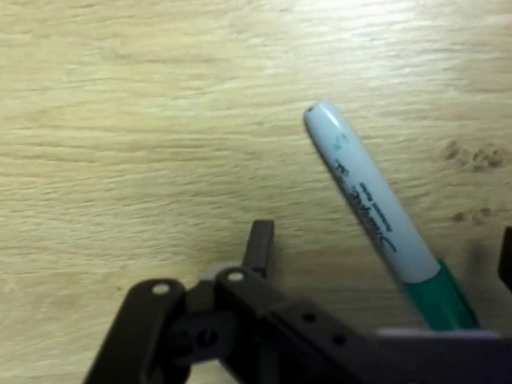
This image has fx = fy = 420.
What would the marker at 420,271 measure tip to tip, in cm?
Looks like 12.0 cm.
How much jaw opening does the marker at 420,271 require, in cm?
Best guess: 2.0 cm.
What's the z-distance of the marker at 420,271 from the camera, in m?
Around 0.187 m.
